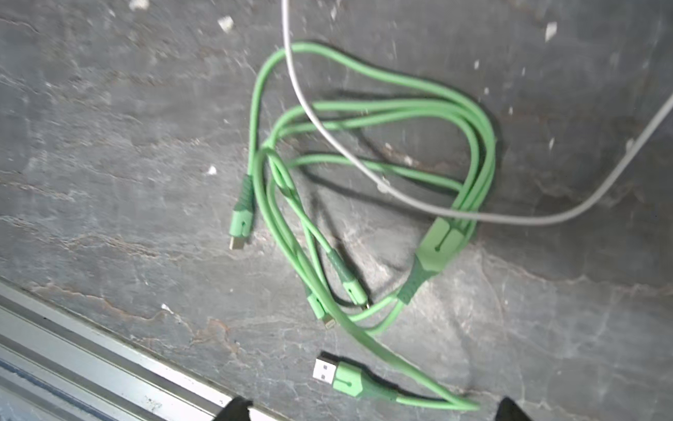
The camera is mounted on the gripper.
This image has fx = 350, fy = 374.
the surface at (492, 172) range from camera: 0.157 m
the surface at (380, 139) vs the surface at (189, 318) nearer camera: The surface at (380, 139)
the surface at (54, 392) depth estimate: 0.276 m
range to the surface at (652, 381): 0.154 m
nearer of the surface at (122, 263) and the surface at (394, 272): The surface at (394, 272)
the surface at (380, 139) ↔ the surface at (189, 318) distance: 0.159 m
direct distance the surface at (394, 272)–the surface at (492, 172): 0.070 m
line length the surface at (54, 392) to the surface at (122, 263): 0.121 m
